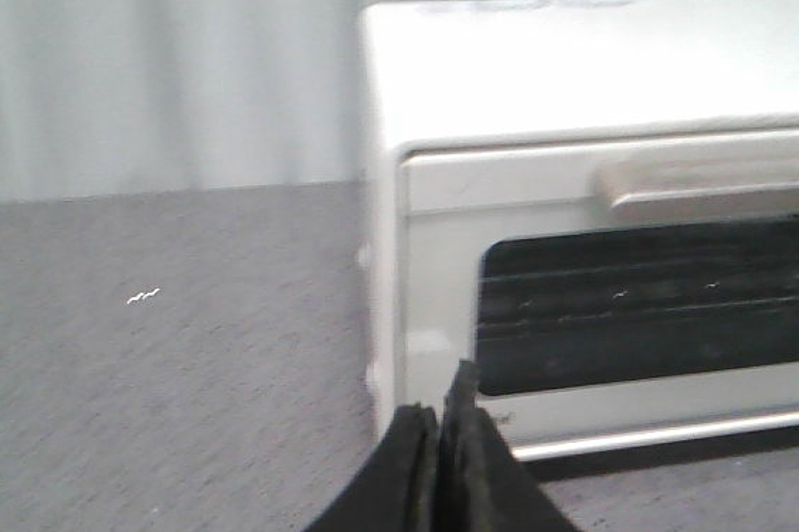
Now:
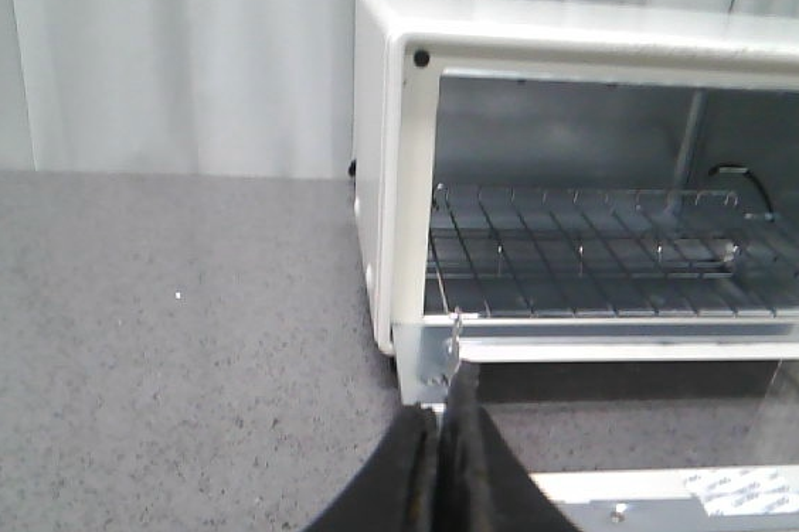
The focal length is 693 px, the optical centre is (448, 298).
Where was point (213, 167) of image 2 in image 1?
[211, 178]
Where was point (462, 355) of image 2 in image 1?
hidden
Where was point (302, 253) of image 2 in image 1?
[313, 293]
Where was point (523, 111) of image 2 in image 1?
hidden
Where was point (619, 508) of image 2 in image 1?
out of view
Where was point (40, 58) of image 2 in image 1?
[7, 82]
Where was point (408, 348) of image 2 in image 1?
hidden
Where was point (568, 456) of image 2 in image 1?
out of view
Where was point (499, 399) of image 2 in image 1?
hidden
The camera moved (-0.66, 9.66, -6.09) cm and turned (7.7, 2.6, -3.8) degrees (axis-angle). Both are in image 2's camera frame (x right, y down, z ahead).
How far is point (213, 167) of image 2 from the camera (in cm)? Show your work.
Same point in image 1: (211, 178)
Lens distortion: small
With the camera's turn undone = (211, 178) rotated by (-7.7, -2.6, 3.8) degrees = (185, 255)
Disparity in y = 255 - 167 = 88 px
Pixels from centre = 255 - 298 = -43 px
Depth = (focal length * move down - pixels from centre * move ahead) / disparity = (693 * 9.66 - (-43) * (-6.09)) / 88 = (6694.38 - 261.87) / 88 = 6432.51 / 88 = 73.1 cm
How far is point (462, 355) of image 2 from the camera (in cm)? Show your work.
Same point in image 1: hidden, so can't triangulate
Estimated depth ≈ 38.5 cm
